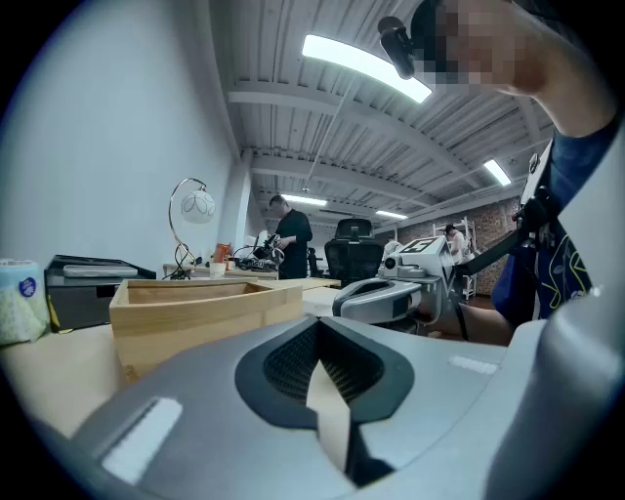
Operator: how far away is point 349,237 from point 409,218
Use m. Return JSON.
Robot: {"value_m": 4.649}
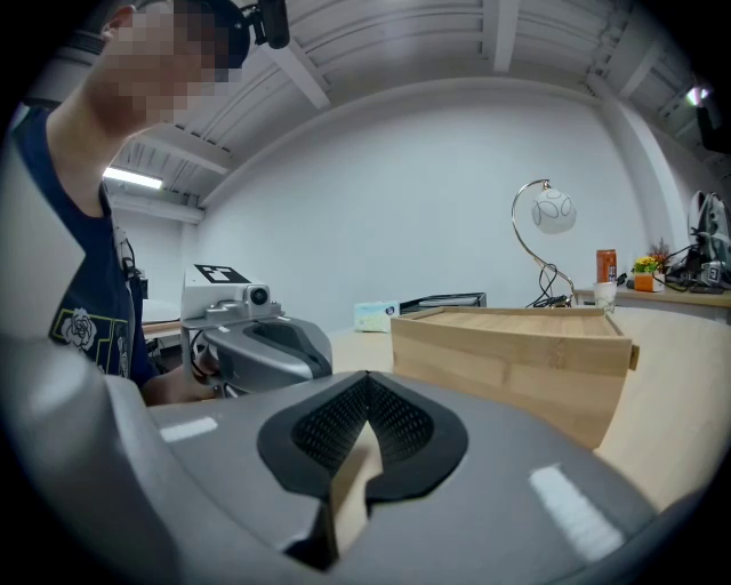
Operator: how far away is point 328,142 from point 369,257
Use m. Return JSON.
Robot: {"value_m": 0.743}
